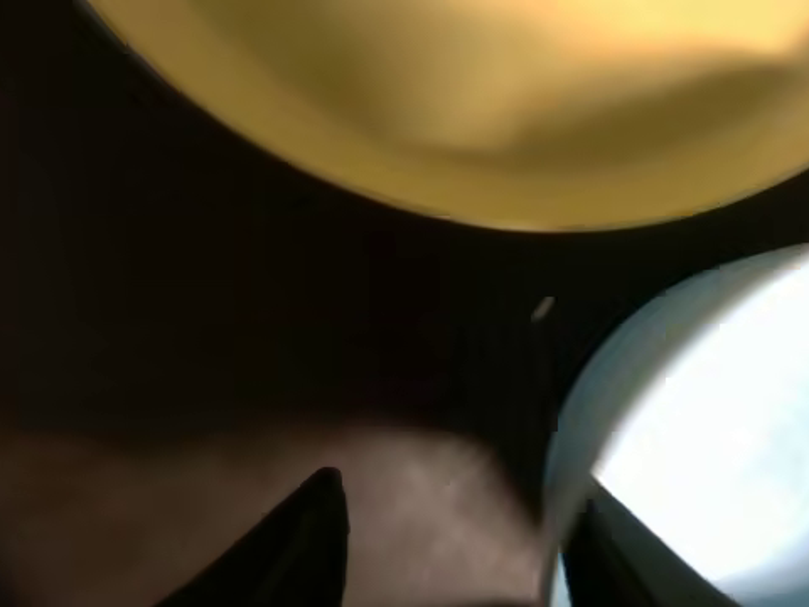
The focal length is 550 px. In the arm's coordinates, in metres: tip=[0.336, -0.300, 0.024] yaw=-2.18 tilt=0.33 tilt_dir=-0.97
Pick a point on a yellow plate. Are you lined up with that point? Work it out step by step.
Yellow plate: at (519, 115)
Where the gripper would land: (436, 445)
Error right in the picture ≈ 0.015 m
Error up in the picture ≈ 0.068 m
Picture right, in the arm's axes = (cos(yaw), sin(yaw)) = (cos(-2.18), sin(-2.18)) = (-0.572, -0.820)
Picture up, in the arm's axes = (-sin(yaw), cos(yaw)) = (0.820, -0.572)
Move = error right × picture right + error up × picture up = 0.015 × (-0.572, -0.820) + 0.068 × (0.820, -0.572) = (0.047, -0.051) m
New position = tip + move = (0.336, -0.300) + (0.047, -0.051) = (0.383, -0.351) m
Distance to move = √(0.047² + (-0.051)²) = 0.069 m
Lined up (within 0.02 m)? 0.069 ≥ 0.02, so no
